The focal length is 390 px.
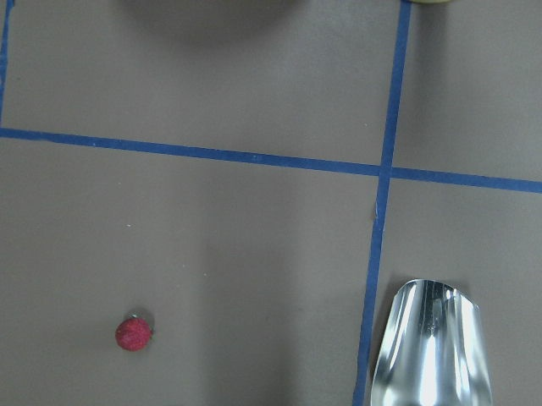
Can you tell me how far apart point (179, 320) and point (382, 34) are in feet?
1.09

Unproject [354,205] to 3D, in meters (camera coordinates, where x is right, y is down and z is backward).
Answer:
(0.076, 0.003, -0.361)

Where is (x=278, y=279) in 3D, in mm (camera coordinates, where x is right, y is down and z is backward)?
(6, 74, -369)

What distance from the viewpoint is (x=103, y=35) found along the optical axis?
1.283 ft

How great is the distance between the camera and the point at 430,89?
0.35 metres

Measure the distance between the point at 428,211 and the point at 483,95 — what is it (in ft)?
0.37

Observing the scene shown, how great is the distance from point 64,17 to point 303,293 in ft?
1.20

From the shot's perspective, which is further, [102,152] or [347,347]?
[102,152]

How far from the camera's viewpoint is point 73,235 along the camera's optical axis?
0.40 m

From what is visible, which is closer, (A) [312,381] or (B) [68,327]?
(A) [312,381]

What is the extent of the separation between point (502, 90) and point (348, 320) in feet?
0.81

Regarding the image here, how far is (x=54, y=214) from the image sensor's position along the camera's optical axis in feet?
1.30

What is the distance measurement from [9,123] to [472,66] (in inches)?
17.91

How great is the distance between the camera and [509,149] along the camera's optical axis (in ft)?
1.13

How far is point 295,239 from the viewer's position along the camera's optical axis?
36.7 centimetres

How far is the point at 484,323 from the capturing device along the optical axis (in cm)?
34.7

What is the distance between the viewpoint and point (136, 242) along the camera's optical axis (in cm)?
38.7

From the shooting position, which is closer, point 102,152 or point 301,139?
point 301,139

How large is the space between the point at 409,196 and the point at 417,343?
129 millimetres

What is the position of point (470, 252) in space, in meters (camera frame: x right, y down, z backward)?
(0.177, 0.045, -0.348)

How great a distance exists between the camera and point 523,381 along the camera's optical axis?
0.34 m
